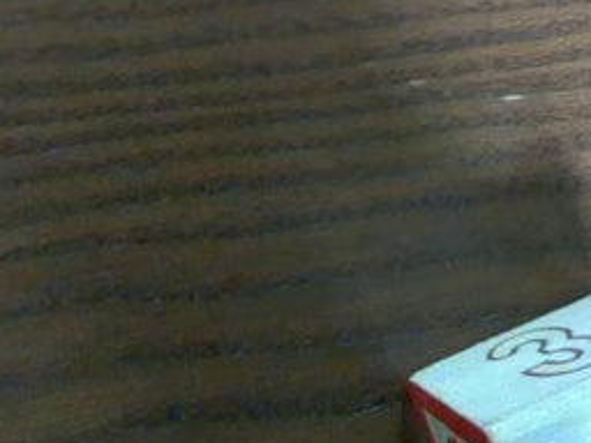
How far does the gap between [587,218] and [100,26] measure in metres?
0.068

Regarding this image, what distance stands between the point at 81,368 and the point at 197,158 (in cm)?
2.8

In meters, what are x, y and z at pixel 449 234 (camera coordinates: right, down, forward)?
(0.021, 0.002, 0.098)

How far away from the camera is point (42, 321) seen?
9.1cm

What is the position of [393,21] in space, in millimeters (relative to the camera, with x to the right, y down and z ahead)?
(13, -26, 97)

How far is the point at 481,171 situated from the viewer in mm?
99

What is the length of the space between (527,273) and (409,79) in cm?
3.1

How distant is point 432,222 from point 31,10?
0.177 feet

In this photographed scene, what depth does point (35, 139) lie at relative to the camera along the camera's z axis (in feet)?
0.299

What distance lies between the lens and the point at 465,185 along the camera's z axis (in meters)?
0.099

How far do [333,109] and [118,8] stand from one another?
0.091 feet

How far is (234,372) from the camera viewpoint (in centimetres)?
9.4

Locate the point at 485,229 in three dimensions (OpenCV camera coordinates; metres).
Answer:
(0.026, 0.001, 0.099)

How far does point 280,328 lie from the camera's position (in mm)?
95

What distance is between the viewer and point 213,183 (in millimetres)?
94

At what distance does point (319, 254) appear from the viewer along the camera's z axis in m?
0.096

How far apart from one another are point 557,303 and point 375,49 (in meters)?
0.042

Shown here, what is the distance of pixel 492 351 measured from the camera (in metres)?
0.093
